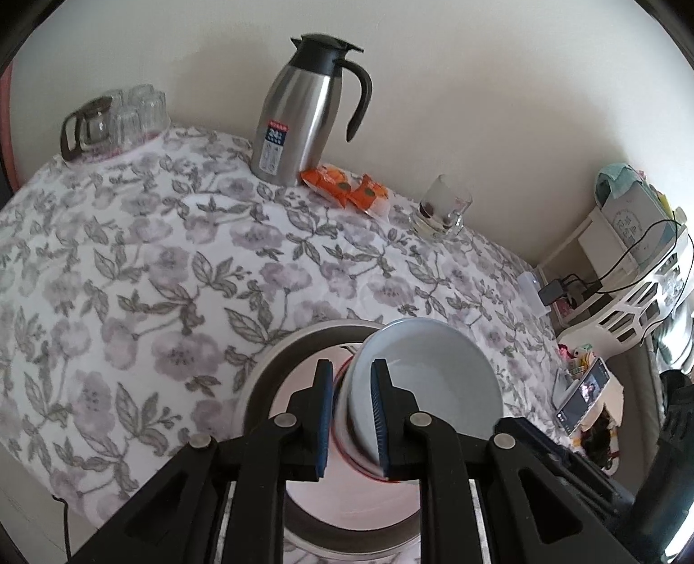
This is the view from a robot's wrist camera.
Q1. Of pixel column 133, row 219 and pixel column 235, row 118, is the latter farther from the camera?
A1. Yes.

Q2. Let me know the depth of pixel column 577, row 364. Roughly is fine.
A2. ~0.49 meters.

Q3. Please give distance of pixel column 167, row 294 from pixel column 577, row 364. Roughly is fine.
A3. ~0.84 meters.

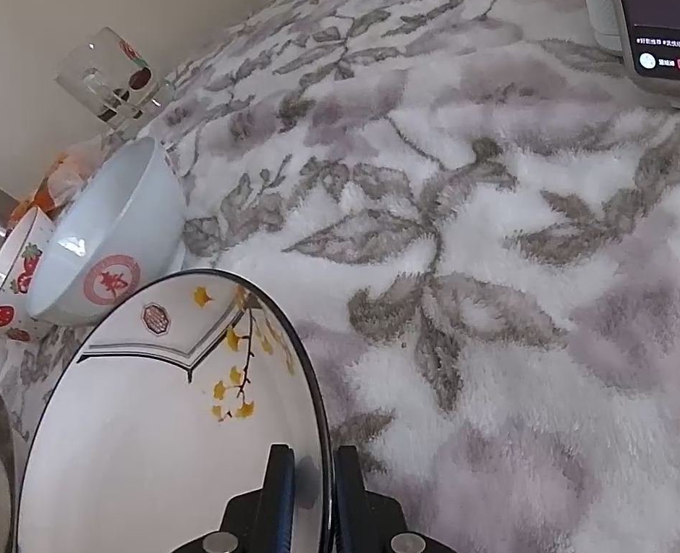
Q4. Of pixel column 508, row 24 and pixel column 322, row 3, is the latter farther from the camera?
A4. Yes.

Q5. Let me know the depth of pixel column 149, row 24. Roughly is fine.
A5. ~0.47 meters.

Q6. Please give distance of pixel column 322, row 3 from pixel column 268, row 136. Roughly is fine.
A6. ~0.20 meters.

